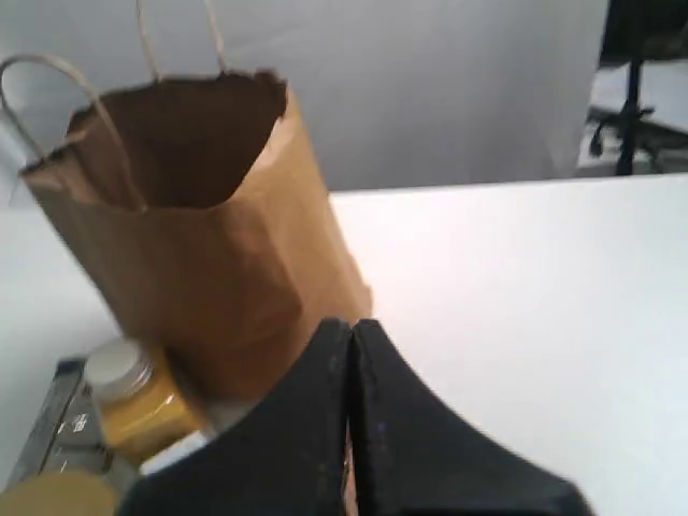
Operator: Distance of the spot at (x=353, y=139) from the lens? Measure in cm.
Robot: Around 106.4 cm
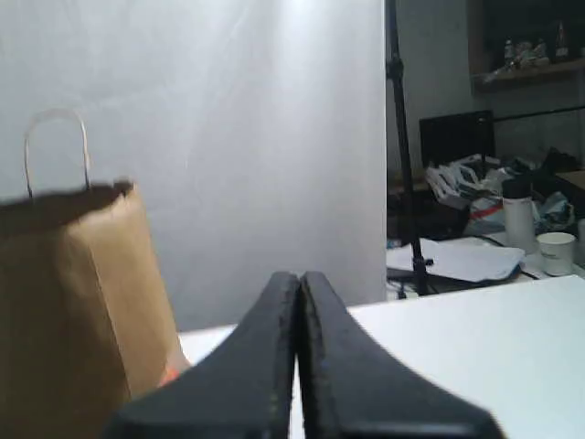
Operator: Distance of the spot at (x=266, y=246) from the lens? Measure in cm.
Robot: Around 104.7 cm
